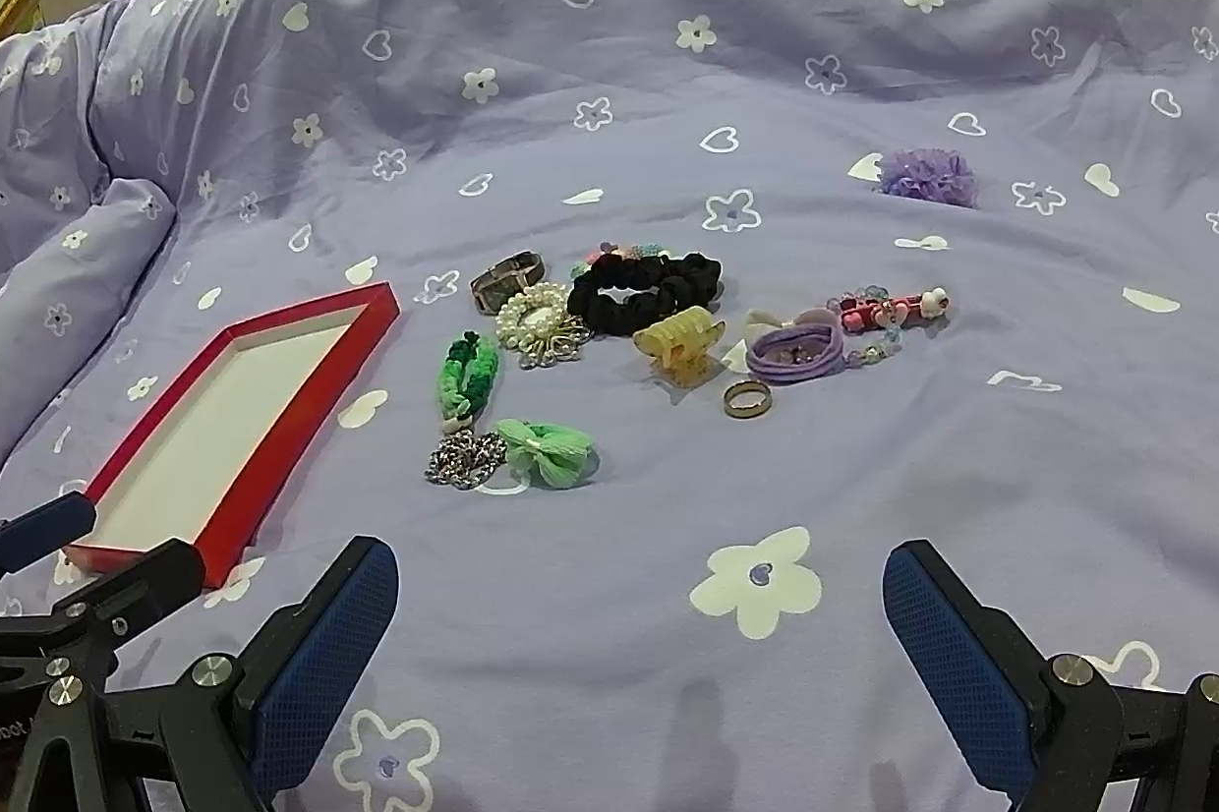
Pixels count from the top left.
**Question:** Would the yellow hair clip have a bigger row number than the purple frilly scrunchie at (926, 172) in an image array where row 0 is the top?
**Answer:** yes

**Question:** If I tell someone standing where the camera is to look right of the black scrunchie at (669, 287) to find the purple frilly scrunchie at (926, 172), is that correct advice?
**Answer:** yes

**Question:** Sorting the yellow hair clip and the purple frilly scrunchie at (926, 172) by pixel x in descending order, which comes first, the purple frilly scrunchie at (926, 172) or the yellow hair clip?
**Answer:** the purple frilly scrunchie

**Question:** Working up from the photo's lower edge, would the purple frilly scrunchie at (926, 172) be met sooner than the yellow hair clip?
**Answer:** no

